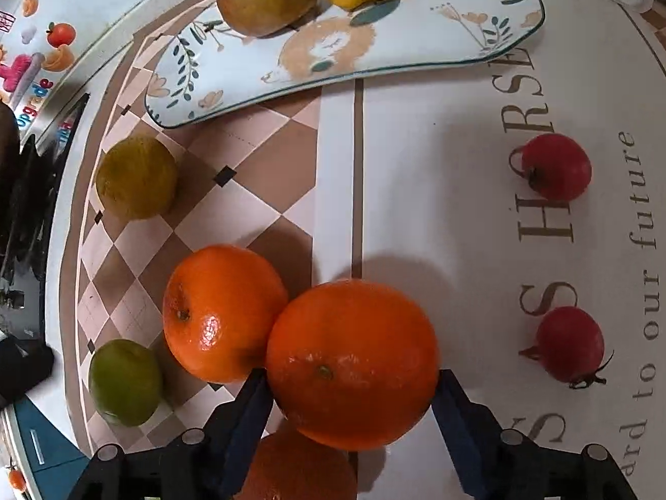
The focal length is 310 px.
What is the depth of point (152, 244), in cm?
18.6
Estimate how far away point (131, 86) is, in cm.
22.5
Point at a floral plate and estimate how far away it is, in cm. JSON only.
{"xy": [207, 57], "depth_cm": 17.6}
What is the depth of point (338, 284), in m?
0.11
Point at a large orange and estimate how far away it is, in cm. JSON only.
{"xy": [352, 353], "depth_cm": 9.1}
